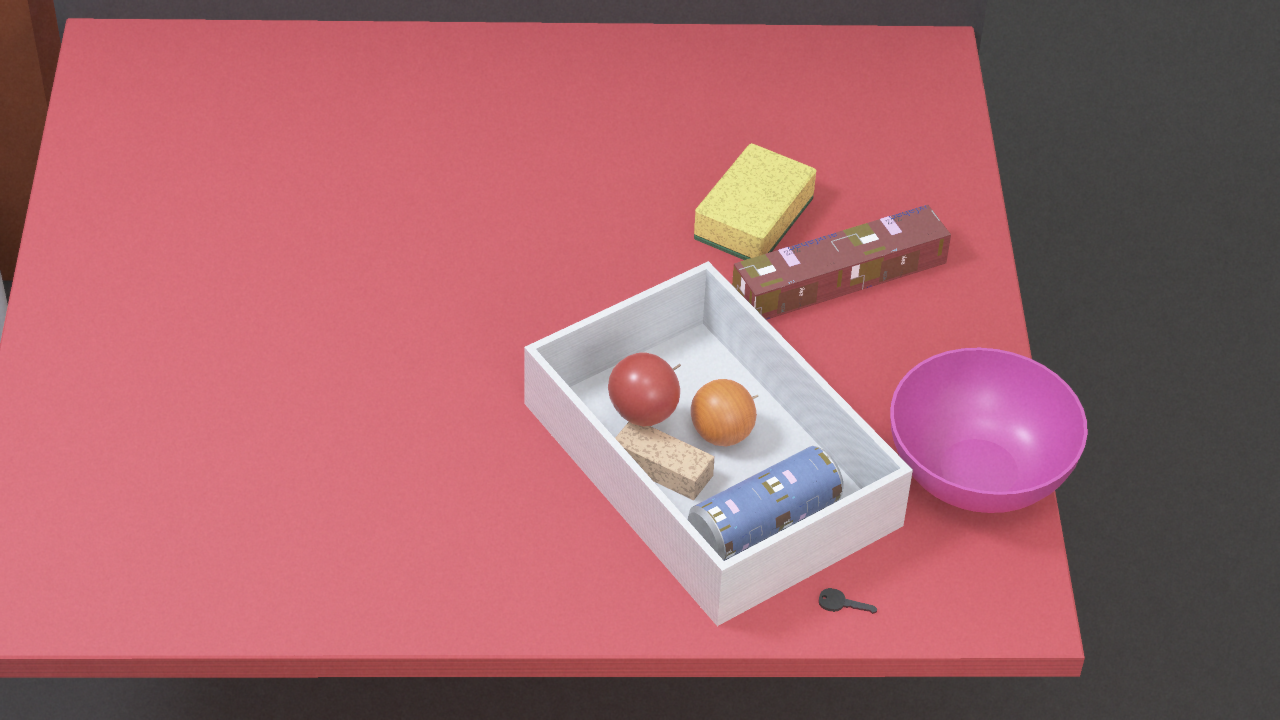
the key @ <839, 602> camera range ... 2.15 metres
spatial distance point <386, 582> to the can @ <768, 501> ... 0.33 metres
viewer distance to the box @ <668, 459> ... 2.22 metres
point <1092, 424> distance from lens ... 3.17 metres
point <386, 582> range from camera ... 2.16 metres
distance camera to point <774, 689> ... 2.88 metres
